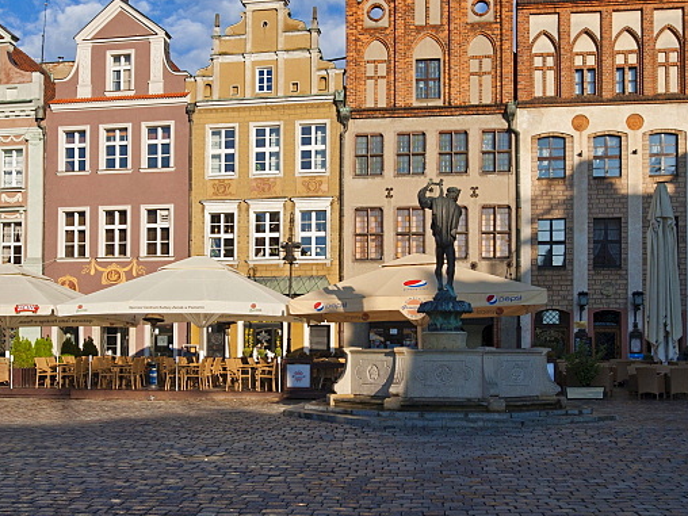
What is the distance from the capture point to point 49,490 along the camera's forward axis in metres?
10.8

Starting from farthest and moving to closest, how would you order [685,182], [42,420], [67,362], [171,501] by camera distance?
[685,182], [67,362], [42,420], [171,501]

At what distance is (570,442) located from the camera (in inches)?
591

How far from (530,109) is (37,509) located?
27820 mm

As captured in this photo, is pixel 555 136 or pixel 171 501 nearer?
pixel 171 501

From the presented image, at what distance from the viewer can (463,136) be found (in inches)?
1388

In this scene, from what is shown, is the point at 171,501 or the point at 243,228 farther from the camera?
the point at 243,228

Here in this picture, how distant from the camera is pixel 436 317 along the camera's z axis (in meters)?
19.1

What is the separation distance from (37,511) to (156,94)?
1121 inches

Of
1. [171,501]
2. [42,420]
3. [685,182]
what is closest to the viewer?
[171,501]

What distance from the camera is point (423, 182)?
35138 millimetres

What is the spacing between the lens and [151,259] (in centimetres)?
3631

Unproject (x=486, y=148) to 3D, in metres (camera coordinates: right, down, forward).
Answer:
(4.68, -3.61, 35.22)

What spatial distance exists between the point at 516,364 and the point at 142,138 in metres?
21.6

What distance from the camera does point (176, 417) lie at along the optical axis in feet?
63.2

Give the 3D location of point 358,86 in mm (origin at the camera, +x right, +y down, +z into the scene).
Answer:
(470, -5797, 35777)

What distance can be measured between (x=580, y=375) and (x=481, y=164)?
520 inches

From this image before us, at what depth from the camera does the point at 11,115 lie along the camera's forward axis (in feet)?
123

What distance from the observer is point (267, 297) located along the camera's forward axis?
24.3 metres

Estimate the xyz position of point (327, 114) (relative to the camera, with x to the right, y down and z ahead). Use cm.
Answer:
(-57, -479, 3535)

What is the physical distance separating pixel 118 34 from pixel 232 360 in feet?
54.7

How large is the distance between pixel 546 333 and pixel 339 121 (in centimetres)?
965
